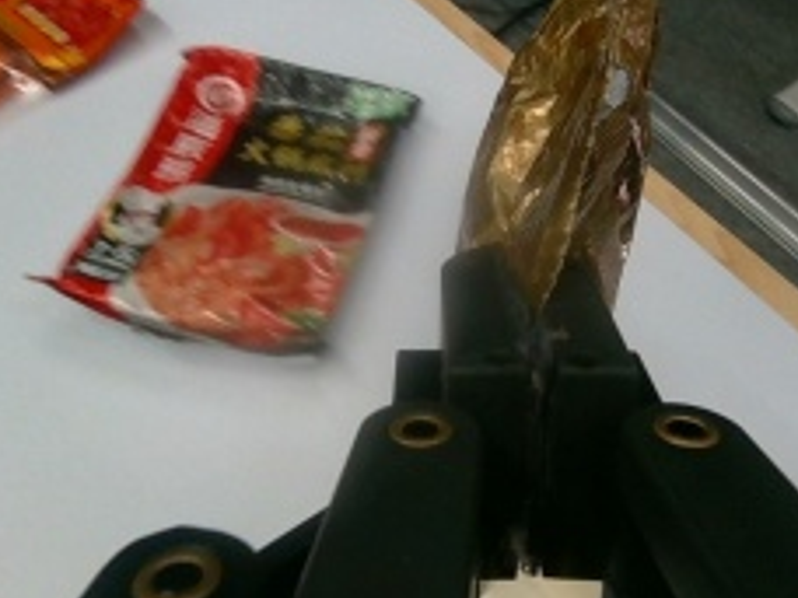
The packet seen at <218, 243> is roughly 13.8 cm across.
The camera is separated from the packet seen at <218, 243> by 39.5 cm.
